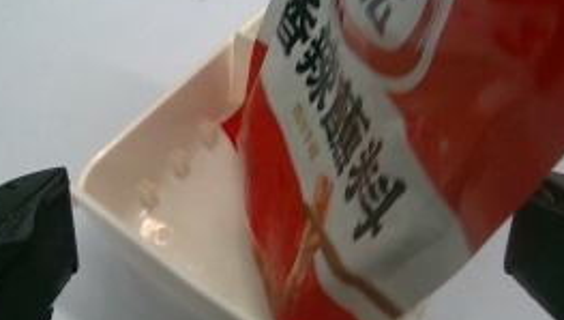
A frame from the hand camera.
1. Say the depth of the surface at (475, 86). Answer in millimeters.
Around 97 mm
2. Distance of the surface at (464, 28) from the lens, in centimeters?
Around 9.7 cm
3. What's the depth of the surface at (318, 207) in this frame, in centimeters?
Around 16.4 cm
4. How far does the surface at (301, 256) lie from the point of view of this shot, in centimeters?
Around 16.5 cm
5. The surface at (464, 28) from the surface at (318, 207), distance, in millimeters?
Around 83 mm
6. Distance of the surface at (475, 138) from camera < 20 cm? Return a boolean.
True
